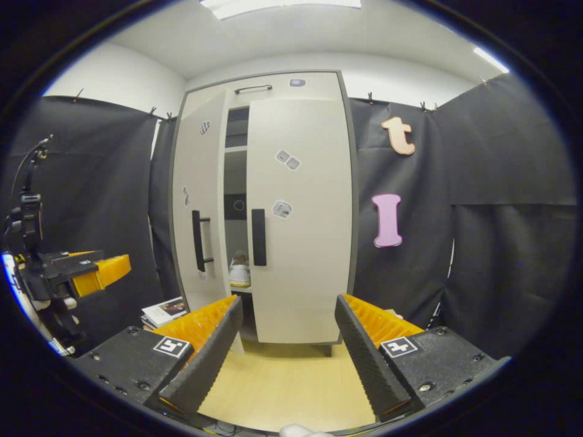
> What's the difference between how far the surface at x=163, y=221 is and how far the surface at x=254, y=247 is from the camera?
56.9 centimeters
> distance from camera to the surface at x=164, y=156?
99.6 centimeters
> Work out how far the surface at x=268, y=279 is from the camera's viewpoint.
45.5 centimeters
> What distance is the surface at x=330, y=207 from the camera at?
44.8 centimeters
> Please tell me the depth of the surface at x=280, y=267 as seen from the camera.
45.3 centimeters
